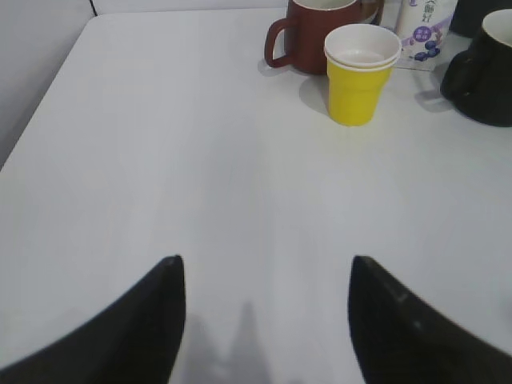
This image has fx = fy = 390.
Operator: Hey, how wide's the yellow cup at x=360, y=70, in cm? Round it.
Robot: 6 centimetres
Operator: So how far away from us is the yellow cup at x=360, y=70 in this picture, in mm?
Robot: 362 millimetres
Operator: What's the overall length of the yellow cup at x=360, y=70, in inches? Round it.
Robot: 4 inches
